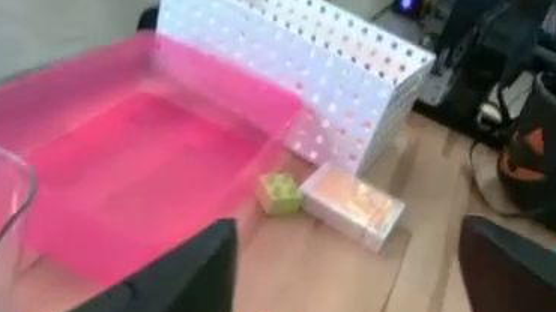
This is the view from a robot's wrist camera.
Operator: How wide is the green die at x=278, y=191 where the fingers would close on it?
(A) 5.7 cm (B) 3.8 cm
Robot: B
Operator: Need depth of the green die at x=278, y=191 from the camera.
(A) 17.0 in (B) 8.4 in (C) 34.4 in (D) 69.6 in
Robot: A
